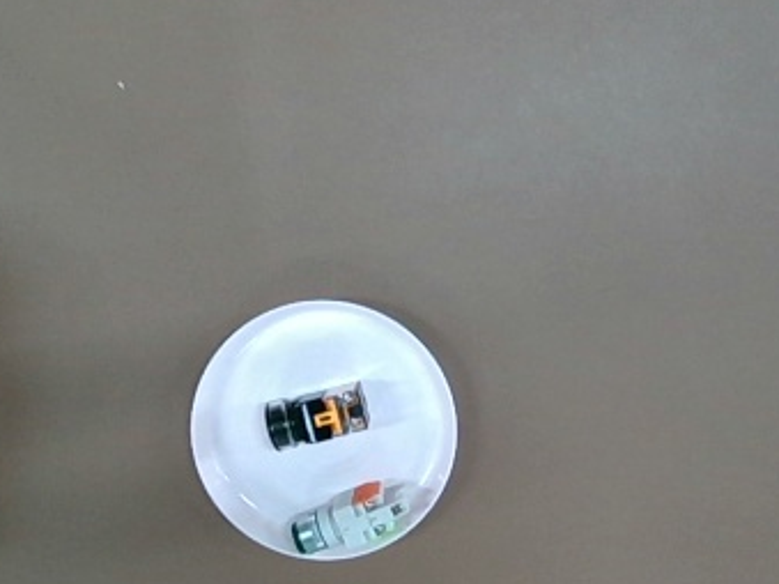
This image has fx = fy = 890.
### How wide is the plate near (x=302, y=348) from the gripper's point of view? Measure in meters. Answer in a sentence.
The physical width of the plate near (x=302, y=348) comes out to 0.184 meters.

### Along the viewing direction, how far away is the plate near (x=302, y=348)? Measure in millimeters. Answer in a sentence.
The z-distance from the camera to the plate near (x=302, y=348) is 622 millimeters.

